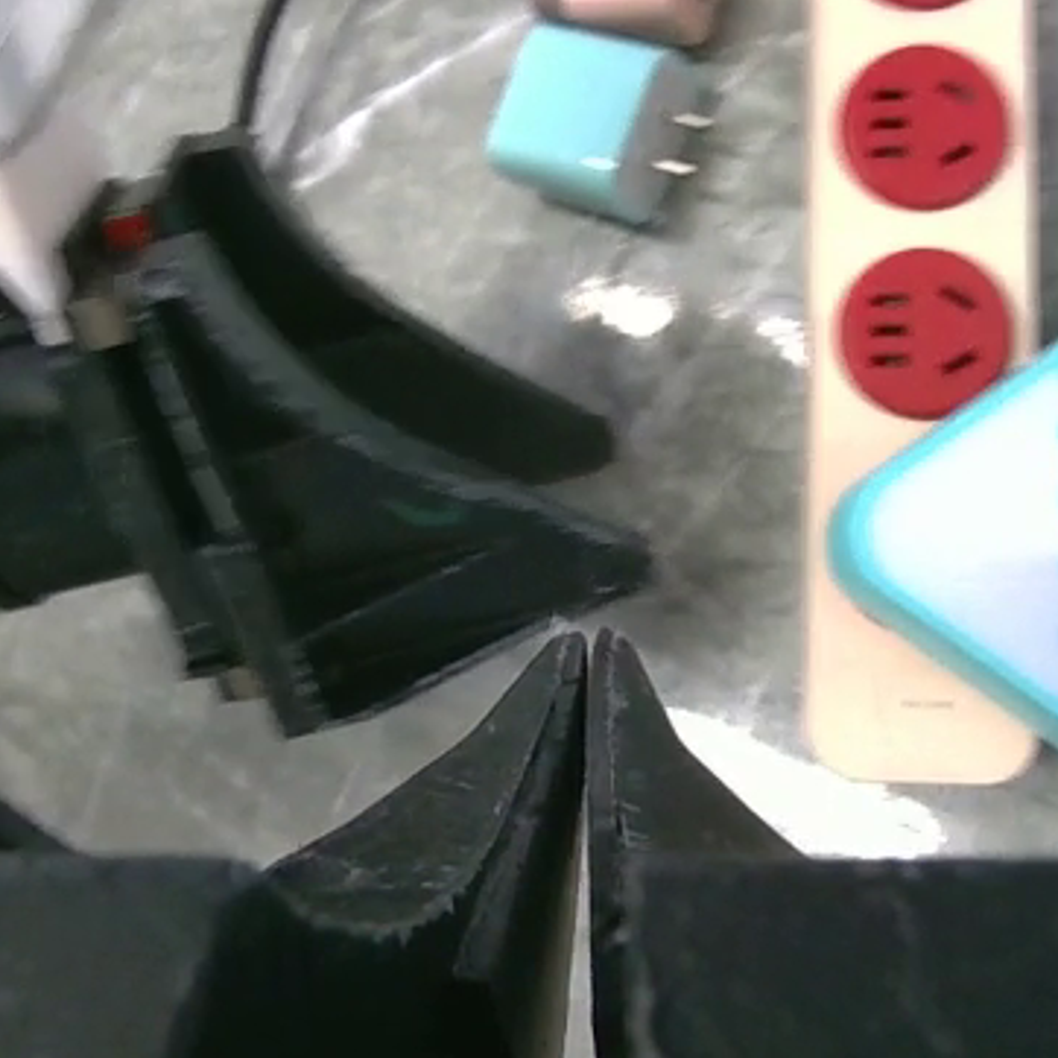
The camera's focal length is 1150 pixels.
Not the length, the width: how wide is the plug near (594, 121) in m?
0.049 metres
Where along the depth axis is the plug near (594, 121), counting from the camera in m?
0.292 metres
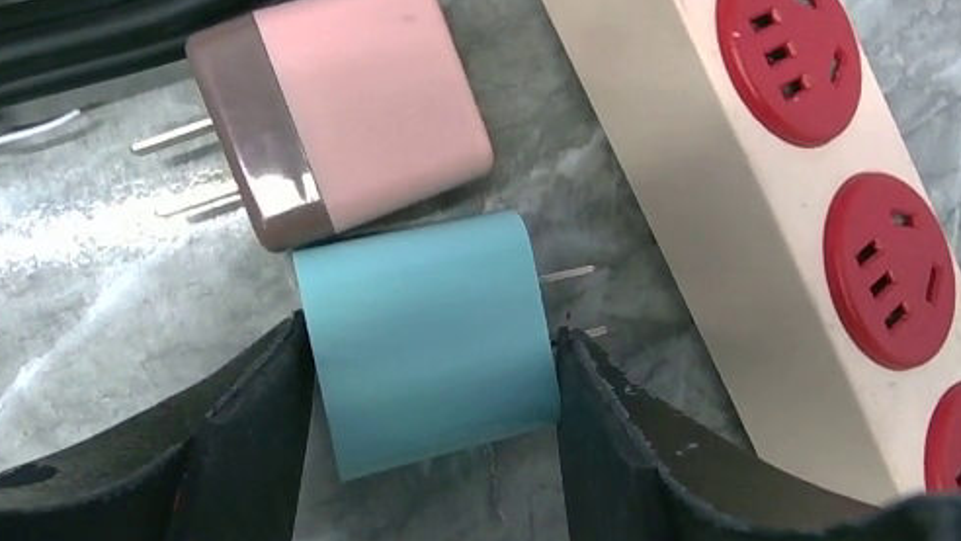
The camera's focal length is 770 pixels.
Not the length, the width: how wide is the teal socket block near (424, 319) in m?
0.041 metres
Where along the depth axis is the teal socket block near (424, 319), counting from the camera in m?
0.134 metres
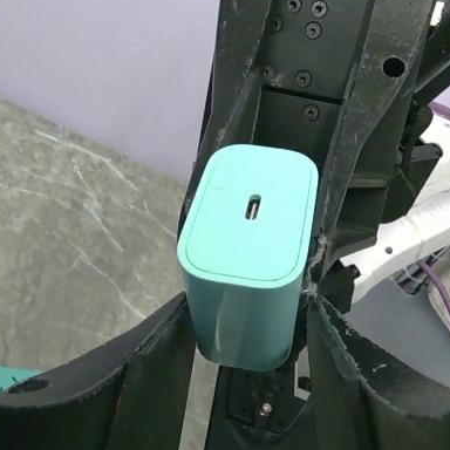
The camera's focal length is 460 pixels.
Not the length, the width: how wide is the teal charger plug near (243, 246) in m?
0.027 metres
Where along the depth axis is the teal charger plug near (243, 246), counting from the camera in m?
0.095 metres
